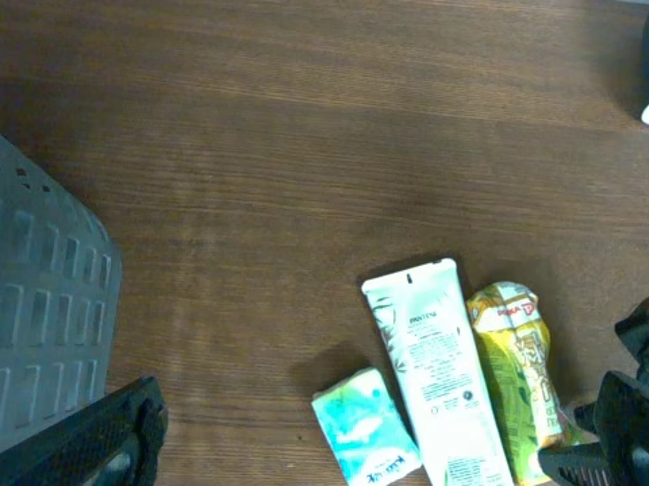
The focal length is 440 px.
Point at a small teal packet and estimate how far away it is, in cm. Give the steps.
Location: (369, 439)
Edge pixels: (332, 449), (398, 415)
Span in the image = sqrt((398 - 332)**2 + (449 - 415)**2) = 74 px
Actual span ~ 5.1 cm
Distance from the camera = focal length * actual span / span in the image = 440 * 5.1 / 74 = 30.3 cm
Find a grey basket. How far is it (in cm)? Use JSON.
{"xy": [35, 257], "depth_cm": 21.4}
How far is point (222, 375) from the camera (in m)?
0.33
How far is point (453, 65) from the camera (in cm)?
41.2
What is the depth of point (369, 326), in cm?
34.9
